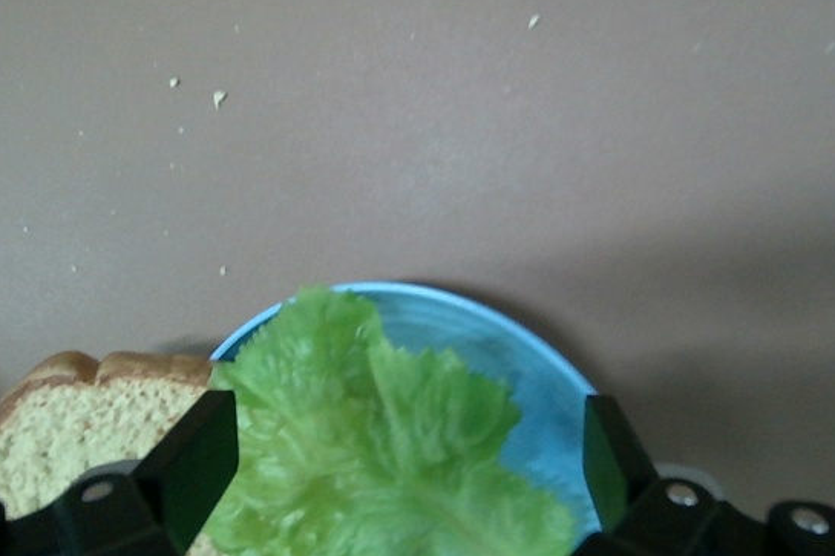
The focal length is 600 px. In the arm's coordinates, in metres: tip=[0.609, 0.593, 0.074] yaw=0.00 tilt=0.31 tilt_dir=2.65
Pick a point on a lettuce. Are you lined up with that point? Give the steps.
Lettuce: at (371, 441)
Where the gripper would land: (456, 368)
Offset right in the picture ~ -0.028 m
Offset up in the picture ~ -0.025 m
Picture right, in the arm's axes = (cos(yaw), sin(yaw)) = (cos(0.00), sin(0.00)) = (1.000, 0.000)
Picture up, in the arm's axes = (-sin(yaw), cos(yaw)) = (0.000, 1.000)
Move = offset right * picture right + offset up * picture up = -0.028 * (1.000, 0.000) + (-0.025) * (0.000, 1.000) = (-0.028, -0.025) m
New position = tip + move = (0.609, 0.593) + (-0.028, -0.025) = (0.581, 0.568) m
Distance to move = sqrt((-0.028)**2 + (-0.025)**2) = 0.038 m
Lined up (within 0.02 m)? 0.038 >= 0.02, so no
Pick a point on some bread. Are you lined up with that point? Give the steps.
Bread: at (78, 412)
Where the gripper would land: (456, 368)
Offset right in the picture ~ -0.135 m
Offset up in the picture ~ -0.018 m
Picture right, in the arm's axes = (cos(yaw), sin(yaw)) = (cos(0.00), sin(0.00)) = (1.000, 0.000)
Picture up, in the arm's axes = (-sin(yaw), cos(yaw)) = (0.000, 1.000)
Move = offset right * picture right + offset up * picture up = -0.135 * (1.000, 0.000) + (-0.018) * (0.000, 1.000) = (-0.135, -0.018) m
New position = tip + move = (0.609, 0.593) + (-0.135, -0.018) = (0.474, 0.575) m
Distance to move = sqrt((-0.135)**2 + (-0.018)**2) = 0.136 m
Lined up (within 0.02 m)? 0.136 >= 0.02, so no
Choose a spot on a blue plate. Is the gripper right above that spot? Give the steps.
Blue plate: at (423, 316)
Where the gripper would land: (456, 368)
Offset right in the picture ~ -0.016 m
Offset up in the picture ~ 0.015 m
Picture right, in the arm's axes = (cos(yaw), sin(yaw)) = (cos(0.00), sin(0.00)) = (1.000, 0.000)
Picture up, in the arm's axes = (-sin(yaw), cos(yaw)) = (0.000, 1.000)
Move = offset right * picture right + offset up * picture up = -0.016 * (1.000, 0.000) + 0.015 * (0.000, 1.000) = (-0.016, 0.015) m
New position = tip + move = (0.609, 0.593) + (-0.016, 0.015) = (0.593, 0.608) m
Distance to move = sqrt((-0.016)**2 + 0.015**2) = 0.022 m
Lined up (within 0.02 m)? 0.022 >= 0.02, so no
